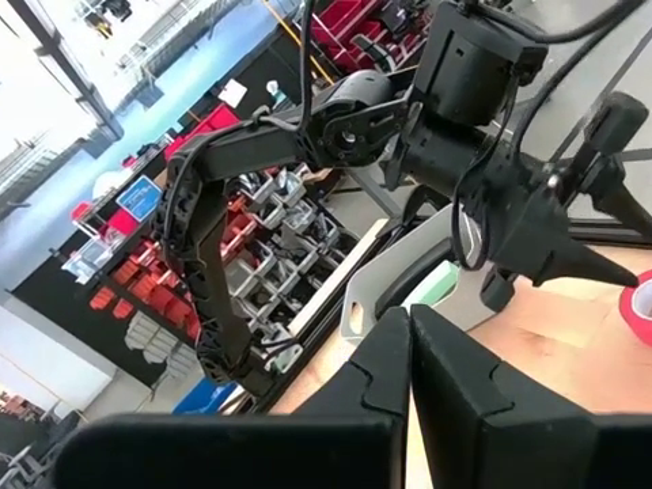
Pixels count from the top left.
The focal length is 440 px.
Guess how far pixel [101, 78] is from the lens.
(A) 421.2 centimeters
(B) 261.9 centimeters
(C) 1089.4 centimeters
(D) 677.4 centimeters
(A)
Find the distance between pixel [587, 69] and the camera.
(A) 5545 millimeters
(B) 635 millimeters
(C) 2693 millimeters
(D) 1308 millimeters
(C)
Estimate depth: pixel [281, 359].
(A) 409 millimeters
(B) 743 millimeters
(B)
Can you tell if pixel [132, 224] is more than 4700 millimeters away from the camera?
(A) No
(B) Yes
(A)
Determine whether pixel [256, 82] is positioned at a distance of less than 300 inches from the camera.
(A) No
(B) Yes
(B)
